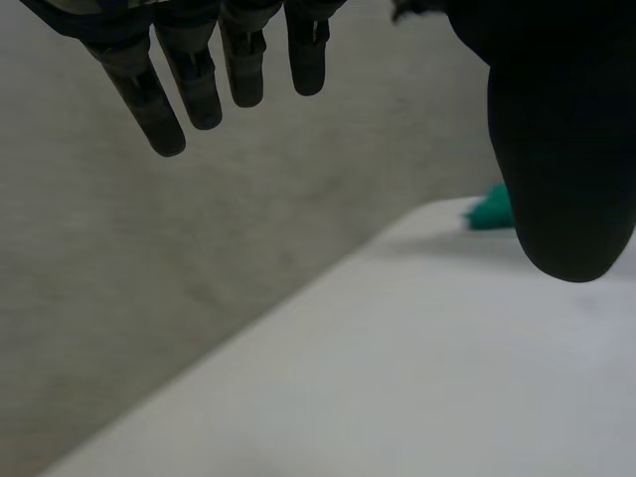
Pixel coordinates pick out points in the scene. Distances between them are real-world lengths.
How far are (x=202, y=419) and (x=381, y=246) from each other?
502 millimetres

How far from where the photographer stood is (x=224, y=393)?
1.759ft

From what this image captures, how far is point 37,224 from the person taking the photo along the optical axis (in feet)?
1.78

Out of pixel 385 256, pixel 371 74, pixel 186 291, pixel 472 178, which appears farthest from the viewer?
pixel 472 178

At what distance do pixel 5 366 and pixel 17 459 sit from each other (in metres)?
0.13

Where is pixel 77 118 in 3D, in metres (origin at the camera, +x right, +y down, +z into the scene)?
(-0.359, -0.183, 0.573)

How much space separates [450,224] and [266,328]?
1.387 feet

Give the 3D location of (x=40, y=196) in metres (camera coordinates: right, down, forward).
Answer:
(-0.392, -0.064, 0.544)

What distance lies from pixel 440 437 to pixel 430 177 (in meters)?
0.83

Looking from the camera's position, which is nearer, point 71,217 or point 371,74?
point 71,217

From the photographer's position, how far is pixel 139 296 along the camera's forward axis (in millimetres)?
619

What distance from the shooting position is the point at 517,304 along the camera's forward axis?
45.2 centimetres

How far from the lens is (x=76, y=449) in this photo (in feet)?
1.84

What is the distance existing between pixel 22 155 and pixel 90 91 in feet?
0.44

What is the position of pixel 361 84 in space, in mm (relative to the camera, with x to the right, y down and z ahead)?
(99, -369, 915)

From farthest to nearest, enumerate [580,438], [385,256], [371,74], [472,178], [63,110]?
[472,178], [371,74], [385,256], [63,110], [580,438]

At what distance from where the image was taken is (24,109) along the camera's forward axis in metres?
0.54

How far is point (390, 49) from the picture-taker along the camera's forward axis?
97.8cm

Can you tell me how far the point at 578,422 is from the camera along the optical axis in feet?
0.95

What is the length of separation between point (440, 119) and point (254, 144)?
59.8 cm

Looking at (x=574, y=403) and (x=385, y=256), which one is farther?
(x=385, y=256)

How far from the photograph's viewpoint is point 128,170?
2.013ft

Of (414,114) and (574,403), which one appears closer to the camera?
(574,403)
